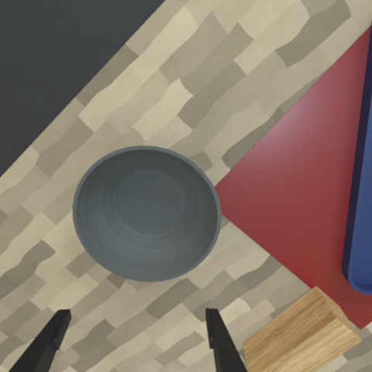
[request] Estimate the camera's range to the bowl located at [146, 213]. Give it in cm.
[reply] It's roughly 29 cm from the lens.
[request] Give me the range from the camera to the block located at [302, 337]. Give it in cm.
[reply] Approximately 29 cm.
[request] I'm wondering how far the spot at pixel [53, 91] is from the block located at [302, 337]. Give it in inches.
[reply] I get 40 in.
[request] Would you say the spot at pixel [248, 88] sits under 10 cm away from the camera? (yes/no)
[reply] No.
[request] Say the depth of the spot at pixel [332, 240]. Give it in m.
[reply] The spot at pixel [332, 240] sits about 0.31 m away.
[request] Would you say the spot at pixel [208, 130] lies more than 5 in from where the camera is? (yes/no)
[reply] Yes.
